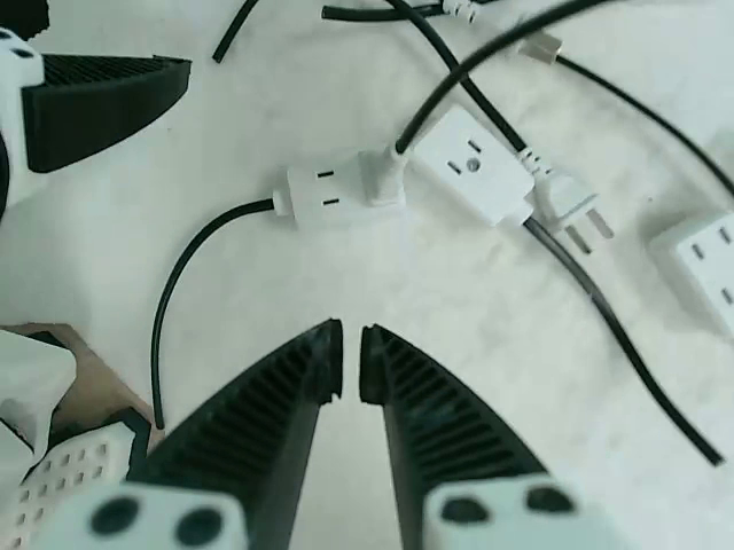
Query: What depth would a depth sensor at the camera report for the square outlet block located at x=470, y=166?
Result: 0.210 meters.
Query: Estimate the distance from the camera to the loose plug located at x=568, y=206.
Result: 0.219 meters.
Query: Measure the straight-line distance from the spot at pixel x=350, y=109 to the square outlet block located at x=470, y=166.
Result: 0.061 meters.
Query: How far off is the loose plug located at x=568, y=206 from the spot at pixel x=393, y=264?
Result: 0.078 meters.
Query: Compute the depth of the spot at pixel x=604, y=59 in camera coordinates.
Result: 0.227 meters.
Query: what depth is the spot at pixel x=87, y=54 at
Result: 0.234 meters.
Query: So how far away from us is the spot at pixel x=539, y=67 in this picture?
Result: 0.228 meters.
